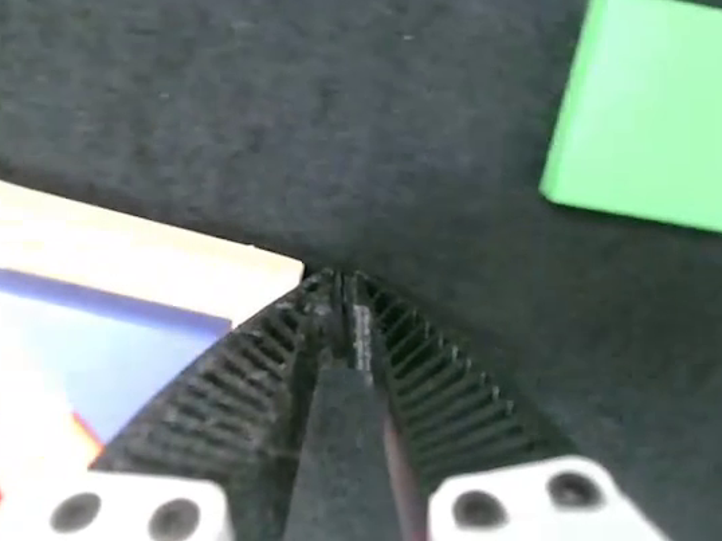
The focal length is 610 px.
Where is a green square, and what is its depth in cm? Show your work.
Location: (670, 114)
Edge pixels: (657, 220), (700, 5)
Size in pixels = √((700 − 657)² + (220 − 5)²) = 219 px
Physical size ≈ 3.6 cm
Distance from the camera = focal length × physical size ÷ size in pixels = 610 × 3.6 ÷ 219 = 10.0 cm
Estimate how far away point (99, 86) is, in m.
0.111
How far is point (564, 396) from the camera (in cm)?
13.0
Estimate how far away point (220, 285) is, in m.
0.118
